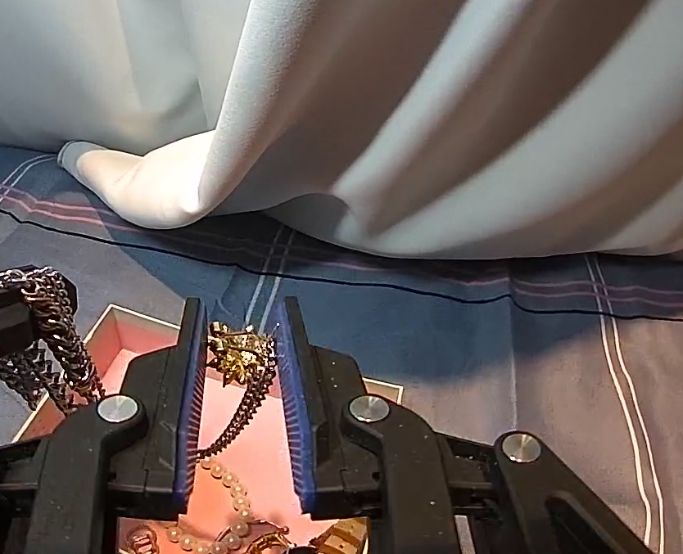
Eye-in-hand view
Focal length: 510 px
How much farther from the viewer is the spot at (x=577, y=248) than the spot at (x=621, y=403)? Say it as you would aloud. seven centimetres
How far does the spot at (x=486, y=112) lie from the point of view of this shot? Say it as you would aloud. twenty-seven centimetres
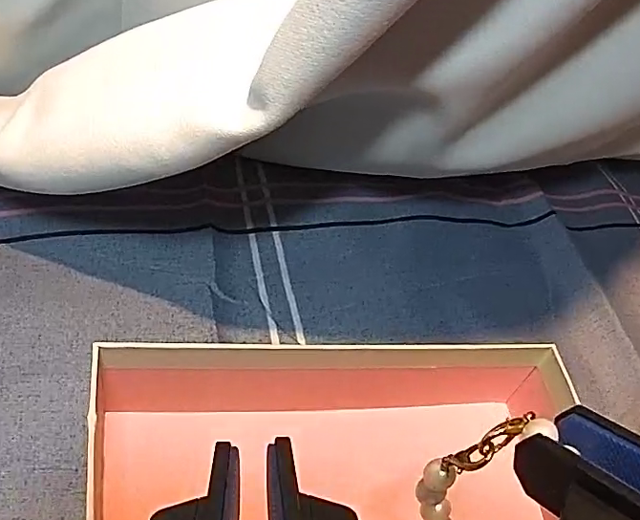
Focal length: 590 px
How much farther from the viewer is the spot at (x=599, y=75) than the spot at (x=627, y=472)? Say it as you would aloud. fifteen centimetres
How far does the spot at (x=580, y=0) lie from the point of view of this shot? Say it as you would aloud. twenty centimetres
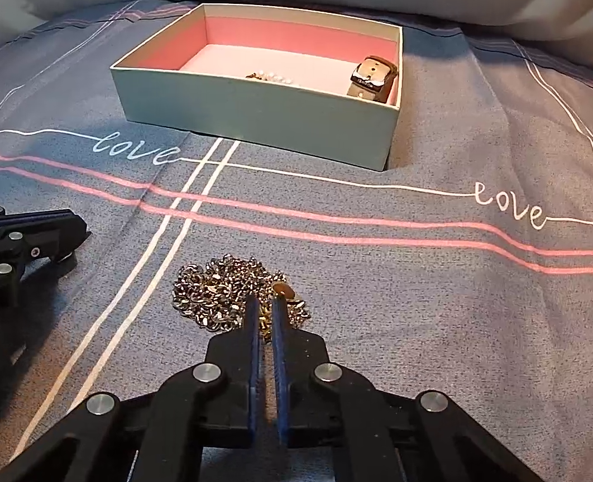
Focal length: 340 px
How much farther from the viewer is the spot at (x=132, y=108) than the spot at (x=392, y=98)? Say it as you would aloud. four centimetres
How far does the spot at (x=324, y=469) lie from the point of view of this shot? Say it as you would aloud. ten centimetres
